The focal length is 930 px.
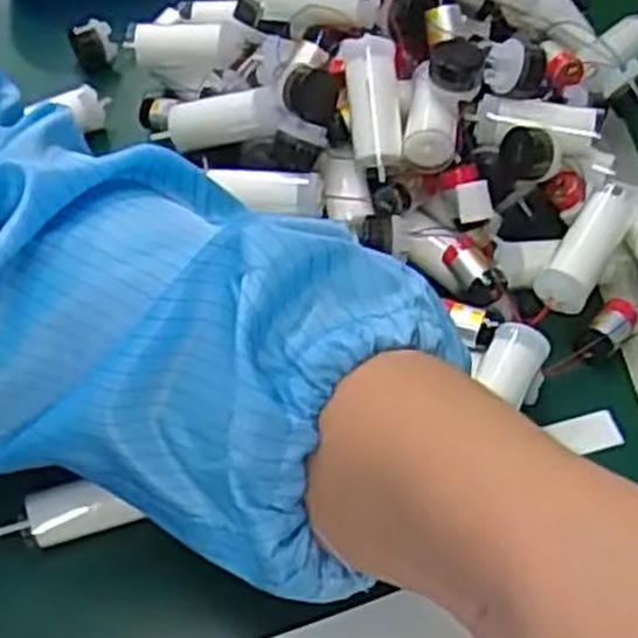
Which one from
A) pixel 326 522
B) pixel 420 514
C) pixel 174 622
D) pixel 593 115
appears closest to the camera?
pixel 420 514

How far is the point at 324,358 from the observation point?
0.23m

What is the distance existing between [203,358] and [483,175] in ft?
0.58

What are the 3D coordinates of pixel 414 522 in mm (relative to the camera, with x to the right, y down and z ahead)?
(22, 47, 213)

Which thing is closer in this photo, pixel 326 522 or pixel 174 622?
pixel 326 522

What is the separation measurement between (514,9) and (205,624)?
296mm

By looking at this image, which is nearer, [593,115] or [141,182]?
[141,182]

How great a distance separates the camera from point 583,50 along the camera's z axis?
425 millimetres

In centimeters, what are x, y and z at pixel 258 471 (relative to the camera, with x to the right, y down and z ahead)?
(-1.5, 3.7, 22.5)

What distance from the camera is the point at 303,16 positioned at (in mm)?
405

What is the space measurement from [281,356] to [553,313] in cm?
17.9

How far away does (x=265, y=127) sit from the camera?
0.40 meters

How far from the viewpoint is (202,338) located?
0.25 meters

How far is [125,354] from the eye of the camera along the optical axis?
0.25 metres

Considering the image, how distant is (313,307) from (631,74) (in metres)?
0.24

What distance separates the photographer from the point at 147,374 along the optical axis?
25.2cm

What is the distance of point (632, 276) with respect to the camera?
0.40 meters

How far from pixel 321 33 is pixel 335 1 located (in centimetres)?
1.5

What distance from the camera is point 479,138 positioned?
1.326 feet

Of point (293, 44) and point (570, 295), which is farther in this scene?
point (293, 44)

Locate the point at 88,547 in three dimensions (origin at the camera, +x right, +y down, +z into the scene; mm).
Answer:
(-84, 83, 337)

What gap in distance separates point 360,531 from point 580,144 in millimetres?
231

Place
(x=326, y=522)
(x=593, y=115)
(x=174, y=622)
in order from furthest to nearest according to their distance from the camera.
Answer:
(x=593, y=115)
(x=174, y=622)
(x=326, y=522)
